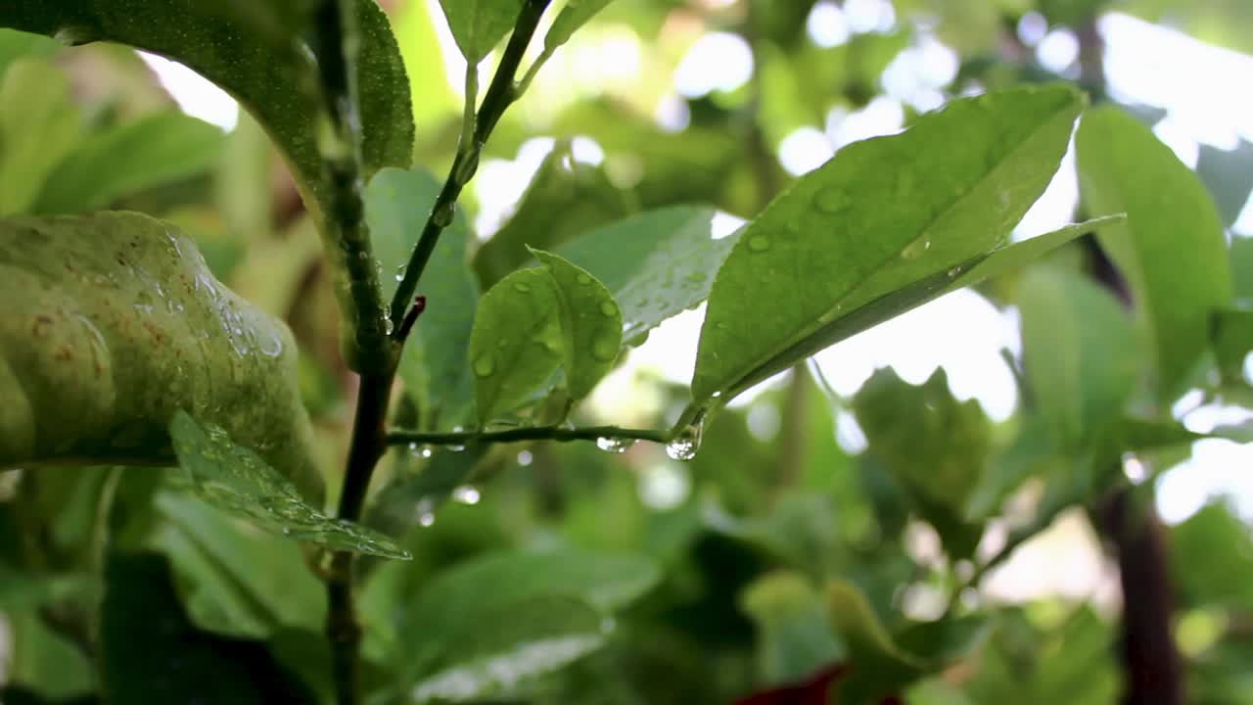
What's the range from the camera to the plant stem at (x=527, y=434)?
A. 10 centimetres
B. 2 centimetres
C. 5 centimetres
D. 19 centimetres
D. 19 centimetres
Estimate how far the point at (x=197, y=395) lies from the plant stem at (x=527, y=434) in the physical scene.
A. 7 centimetres
B. 4 centimetres
B. 4 centimetres
Could you estimate how far the point at (x=740, y=341) is from the camera?
A. 36 centimetres
B. 19 centimetres
B. 19 centimetres
What's the depth to the point at (x=802, y=272)?
A. 18 centimetres
B. 10 centimetres
A. 18 centimetres
Need depth of the point at (x=110, y=368) from the camera.
A. 16 centimetres
B. 4 centimetres
C. 8 centimetres
A. 16 centimetres
distance camera the point at (x=197, y=395)
A. 39 centimetres
B. 17 centimetres
C. 26 centimetres
B. 17 centimetres
